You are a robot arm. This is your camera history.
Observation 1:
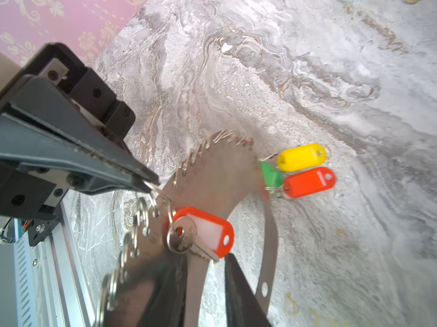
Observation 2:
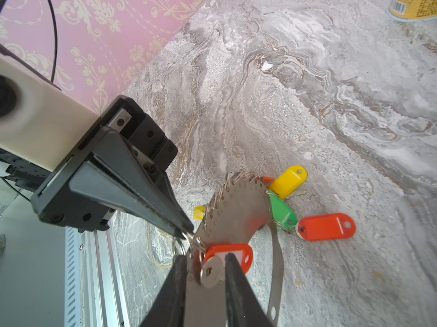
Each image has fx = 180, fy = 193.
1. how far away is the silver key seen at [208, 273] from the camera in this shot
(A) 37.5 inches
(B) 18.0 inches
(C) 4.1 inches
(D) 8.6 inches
C
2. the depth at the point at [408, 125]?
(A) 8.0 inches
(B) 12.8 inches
A
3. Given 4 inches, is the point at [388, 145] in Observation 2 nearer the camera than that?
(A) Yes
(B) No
B
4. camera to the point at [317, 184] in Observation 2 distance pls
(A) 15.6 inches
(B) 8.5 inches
B
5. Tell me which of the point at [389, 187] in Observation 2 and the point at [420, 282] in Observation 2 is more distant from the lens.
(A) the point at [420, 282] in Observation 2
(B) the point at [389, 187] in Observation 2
B
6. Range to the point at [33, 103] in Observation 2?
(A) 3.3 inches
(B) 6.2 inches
A
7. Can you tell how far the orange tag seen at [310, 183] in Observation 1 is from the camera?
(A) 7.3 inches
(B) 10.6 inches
A
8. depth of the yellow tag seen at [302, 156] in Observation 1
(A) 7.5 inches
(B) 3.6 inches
A
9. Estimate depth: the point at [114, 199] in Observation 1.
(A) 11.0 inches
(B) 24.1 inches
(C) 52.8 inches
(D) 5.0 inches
A
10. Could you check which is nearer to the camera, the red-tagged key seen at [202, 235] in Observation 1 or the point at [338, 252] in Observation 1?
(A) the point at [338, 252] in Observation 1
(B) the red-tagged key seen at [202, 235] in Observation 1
B
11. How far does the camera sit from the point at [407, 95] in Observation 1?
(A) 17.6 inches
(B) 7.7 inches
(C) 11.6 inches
B
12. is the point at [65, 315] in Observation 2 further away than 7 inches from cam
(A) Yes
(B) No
A
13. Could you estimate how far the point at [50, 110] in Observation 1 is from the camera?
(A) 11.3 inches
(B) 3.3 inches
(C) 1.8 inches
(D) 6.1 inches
B
